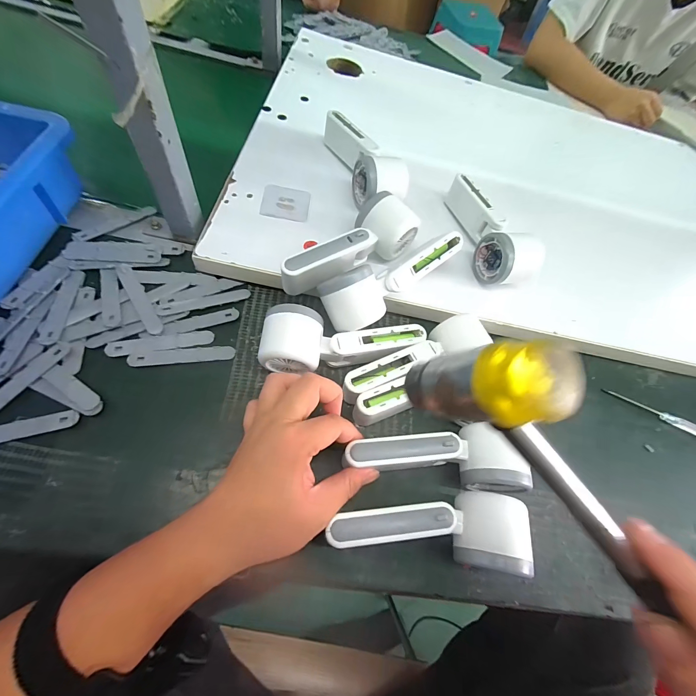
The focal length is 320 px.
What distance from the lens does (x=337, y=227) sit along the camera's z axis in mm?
402

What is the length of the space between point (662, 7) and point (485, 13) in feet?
3.934

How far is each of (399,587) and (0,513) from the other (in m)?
0.316

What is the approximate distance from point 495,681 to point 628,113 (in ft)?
3.496

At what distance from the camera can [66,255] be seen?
34.7cm

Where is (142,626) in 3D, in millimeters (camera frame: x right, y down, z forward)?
(-124, 168, 194)

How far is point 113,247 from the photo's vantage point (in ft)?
1.179

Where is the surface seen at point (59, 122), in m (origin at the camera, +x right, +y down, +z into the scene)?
(-0.299, -0.233, 0.333)

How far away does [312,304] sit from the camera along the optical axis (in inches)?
12.99

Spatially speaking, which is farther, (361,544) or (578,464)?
(578,464)

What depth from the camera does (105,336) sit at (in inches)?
12.43

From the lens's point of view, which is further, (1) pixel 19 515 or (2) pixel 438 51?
(2) pixel 438 51

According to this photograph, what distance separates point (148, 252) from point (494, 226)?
15.96 inches

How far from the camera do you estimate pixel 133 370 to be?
30.4 centimetres

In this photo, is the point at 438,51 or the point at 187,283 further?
the point at 438,51

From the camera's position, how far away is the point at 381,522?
0.251 meters

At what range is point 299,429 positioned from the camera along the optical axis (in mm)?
235

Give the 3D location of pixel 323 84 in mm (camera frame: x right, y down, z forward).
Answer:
(-41, -441, 538)

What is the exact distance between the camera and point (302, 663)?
474mm

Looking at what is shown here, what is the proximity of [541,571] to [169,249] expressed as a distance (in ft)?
1.655

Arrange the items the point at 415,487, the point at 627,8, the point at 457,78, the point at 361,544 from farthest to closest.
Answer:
the point at 627,8, the point at 457,78, the point at 415,487, the point at 361,544

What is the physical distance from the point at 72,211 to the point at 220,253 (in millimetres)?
190

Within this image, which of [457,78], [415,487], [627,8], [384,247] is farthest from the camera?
[627,8]
